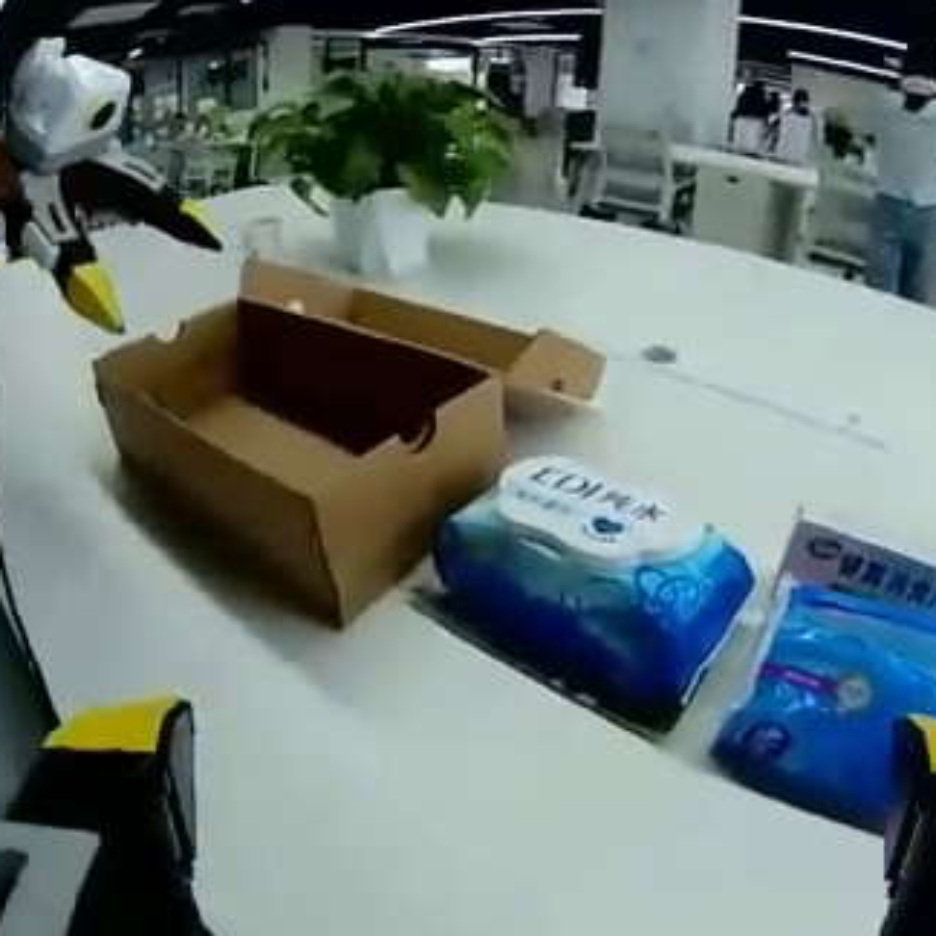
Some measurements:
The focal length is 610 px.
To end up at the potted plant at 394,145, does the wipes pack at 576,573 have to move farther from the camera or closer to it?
farther

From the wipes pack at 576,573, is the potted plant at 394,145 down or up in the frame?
up

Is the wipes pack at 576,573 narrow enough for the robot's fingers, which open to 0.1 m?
no

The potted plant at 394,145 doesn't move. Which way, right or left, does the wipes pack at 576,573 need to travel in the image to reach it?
left

